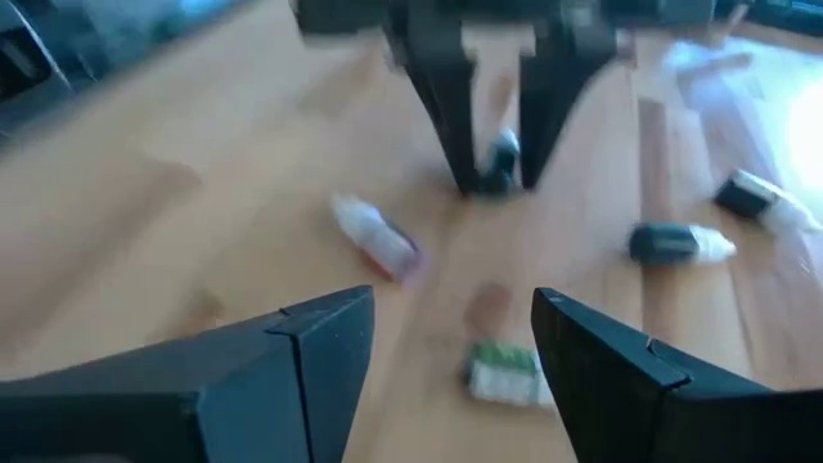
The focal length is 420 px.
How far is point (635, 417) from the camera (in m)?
0.064
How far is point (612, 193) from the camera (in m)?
0.233
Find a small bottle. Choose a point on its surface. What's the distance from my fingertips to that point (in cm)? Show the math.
Where the fingertips would meet: at (459, 304), depth ≈ 10.9 cm
Small bottle: at (390, 250), depth ≈ 16.8 cm
Ahead = object depth - fingertip depth = 16.8 - 10.9 = 5.9 cm
Right of the fingertips ≈ -2.2 cm
Down from the fingertips ≈ -1.2 cm
Distance = sqrt(ahead^2 + right^2 + down^2) = sqrt(5.9^2 + (-2.2)^2 + (-1.2)^2) = 6.4 cm
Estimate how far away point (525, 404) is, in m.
0.151
